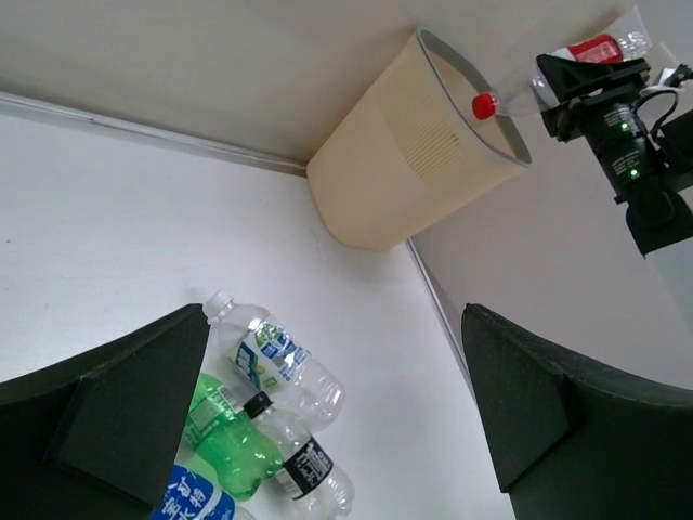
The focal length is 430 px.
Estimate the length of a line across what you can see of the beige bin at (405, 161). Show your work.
Actual span ~ 23.4 cm
Edge pixels: (367, 91), (445, 215)
Span in the image = sqrt((445 - 367)**2 + (215 - 91)**2) = 146 px
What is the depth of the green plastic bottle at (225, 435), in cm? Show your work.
Actual span ~ 5.3 cm
Edge pixels: (201, 456), (247, 417)
Span in the image = sqrt((247 - 201)**2 + (456 - 417)**2) = 60 px
Distance = focal length * actual span / span in the image = 430 * 5.3 / 60 = 38.0 cm
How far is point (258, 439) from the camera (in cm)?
40.7
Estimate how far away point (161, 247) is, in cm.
50.7
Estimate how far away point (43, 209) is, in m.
0.44
